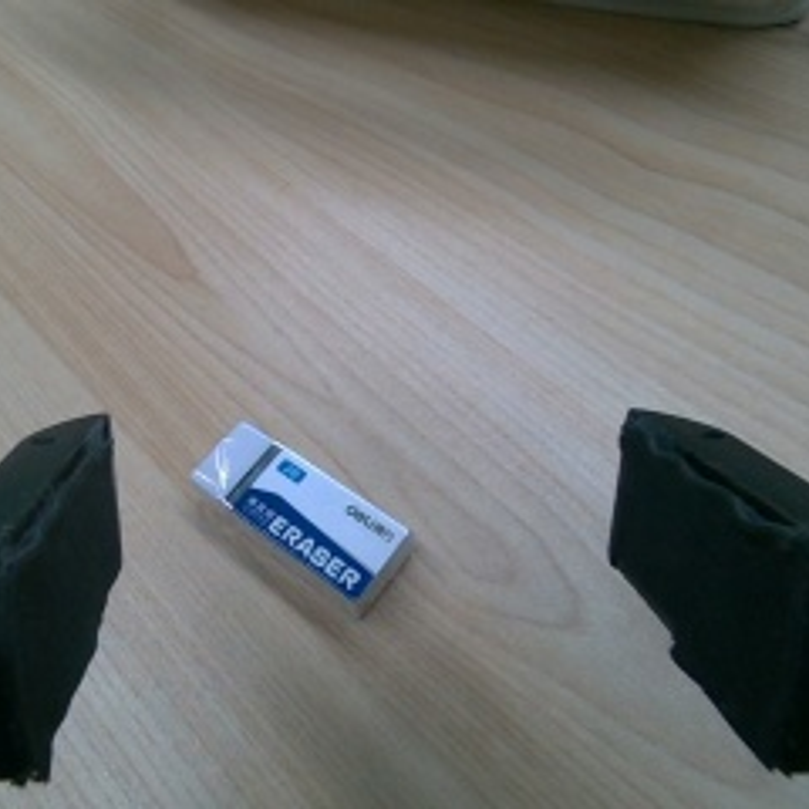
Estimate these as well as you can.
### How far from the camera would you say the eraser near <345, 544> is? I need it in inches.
About 5.3 inches.

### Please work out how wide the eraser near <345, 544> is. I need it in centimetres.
About 1.7 centimetres.

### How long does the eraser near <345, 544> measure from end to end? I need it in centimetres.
About 4.2 centimetres.

